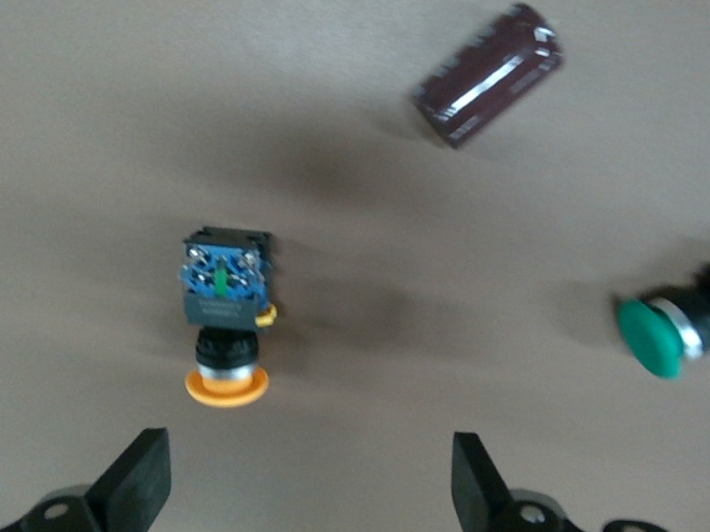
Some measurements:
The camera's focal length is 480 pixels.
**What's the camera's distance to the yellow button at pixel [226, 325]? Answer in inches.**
8.3in

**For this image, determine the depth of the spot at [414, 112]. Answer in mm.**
207mm

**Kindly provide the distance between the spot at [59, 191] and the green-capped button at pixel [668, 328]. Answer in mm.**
283mm

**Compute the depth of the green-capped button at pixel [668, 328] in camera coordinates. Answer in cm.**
21.2cm

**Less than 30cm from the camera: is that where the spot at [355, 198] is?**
yes

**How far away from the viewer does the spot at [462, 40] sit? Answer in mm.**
197mm

